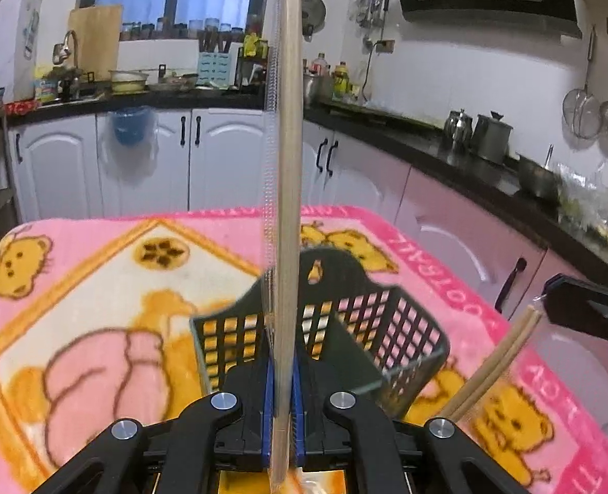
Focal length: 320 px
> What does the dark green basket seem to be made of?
It seems to be made of plastic.
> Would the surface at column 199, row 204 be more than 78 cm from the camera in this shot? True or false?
True
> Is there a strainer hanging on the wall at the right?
Yes, a round wire strainer with a long handle hangs there.
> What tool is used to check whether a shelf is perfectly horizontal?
A spirit level
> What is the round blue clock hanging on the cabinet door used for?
There is no clock on the cabinet door; the blue thing hanging there looks like a plastic bag or bin.
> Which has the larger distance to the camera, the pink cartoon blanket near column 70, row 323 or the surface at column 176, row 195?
Looks like the surface at column 176, row 195.
